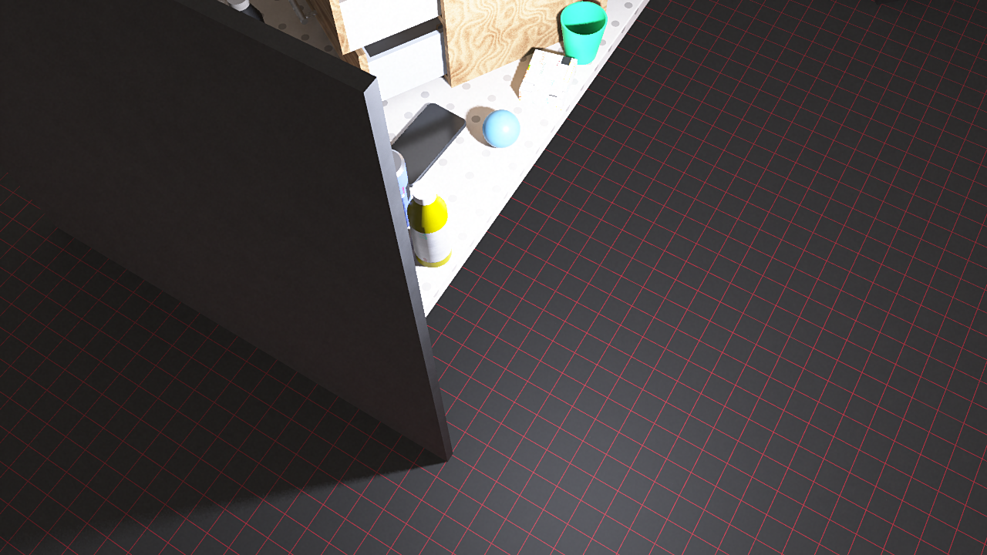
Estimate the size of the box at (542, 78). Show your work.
Real size ≈ 7.2 cm
Endpoints: (525, 74), (571, 85)
Apparent size = √((571 - 525)² + (85 - 74)²) = 47 px
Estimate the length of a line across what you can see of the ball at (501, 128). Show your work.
Real size ≈ 5.4 cm
Endpoints: (501, 109), (501, 147)
Apparent size = 147 - 109 = 38 px
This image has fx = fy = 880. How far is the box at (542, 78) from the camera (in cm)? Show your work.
Distance = focal length · real size / apparent size = 880 · 7.2 / 47 = 134.8 cm
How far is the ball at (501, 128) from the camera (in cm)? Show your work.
Distance = focal length · real size / apparent size = 880 · 5.4 / 38 = 125.1 cm
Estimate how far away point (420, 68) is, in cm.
133.1
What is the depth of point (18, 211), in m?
2.036
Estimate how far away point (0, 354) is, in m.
1.868
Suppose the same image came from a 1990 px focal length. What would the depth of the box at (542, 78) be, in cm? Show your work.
Distance = focal length · real size / apparent size = 1990 · 7.2 / 47 = 304.9 cm
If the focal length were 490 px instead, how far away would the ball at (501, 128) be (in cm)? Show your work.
Distance = focal length · real size / apparent size = 490 · 5.4 / 38 = 69.6 cm
